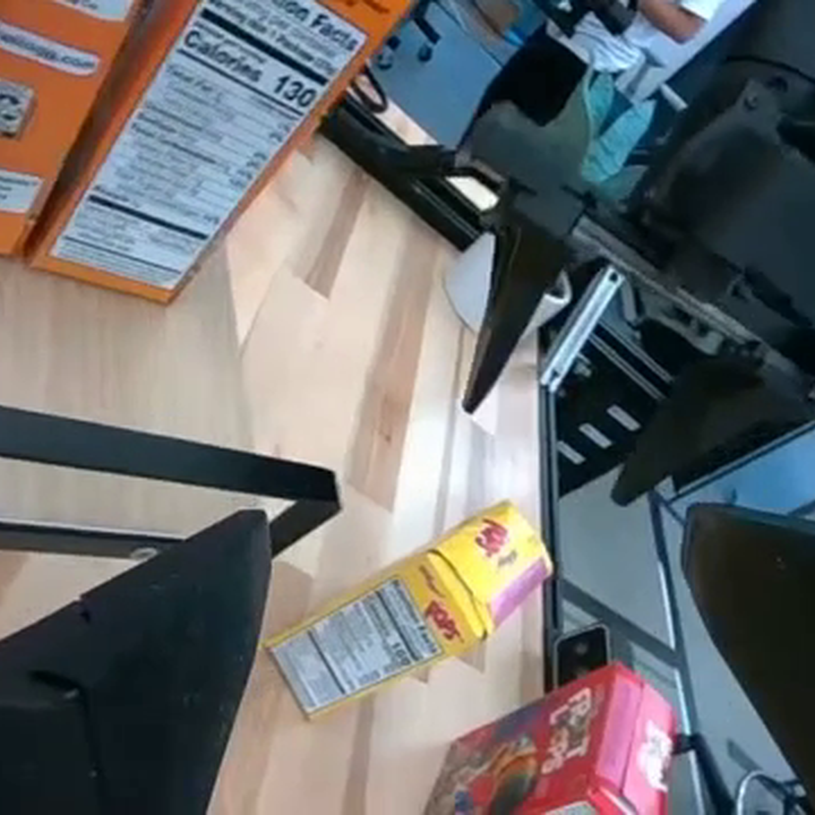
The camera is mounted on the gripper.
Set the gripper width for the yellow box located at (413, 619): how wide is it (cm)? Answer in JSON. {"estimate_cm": 4.3}
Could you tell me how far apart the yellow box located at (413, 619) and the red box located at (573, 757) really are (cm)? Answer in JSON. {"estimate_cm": 9.8}
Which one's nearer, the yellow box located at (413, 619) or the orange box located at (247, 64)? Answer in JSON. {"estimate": "orange box"}
